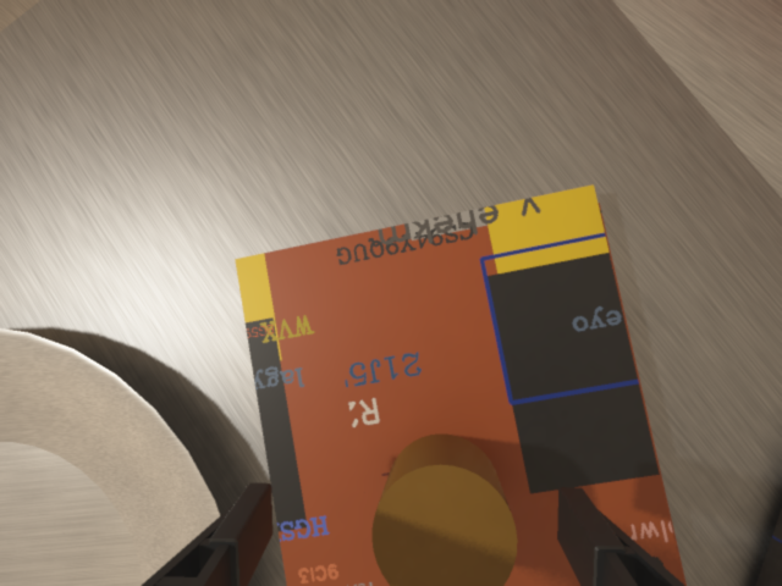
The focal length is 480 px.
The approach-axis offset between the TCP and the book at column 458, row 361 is 4.9 centimeters.
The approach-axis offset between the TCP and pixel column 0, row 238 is 8.7 centimeters.
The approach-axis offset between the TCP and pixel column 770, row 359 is 5.8 centimeters.
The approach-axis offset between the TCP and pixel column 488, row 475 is 1.2 centimeters.
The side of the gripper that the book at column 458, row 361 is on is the right.
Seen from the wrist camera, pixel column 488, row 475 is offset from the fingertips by 2.4 centimeters right.
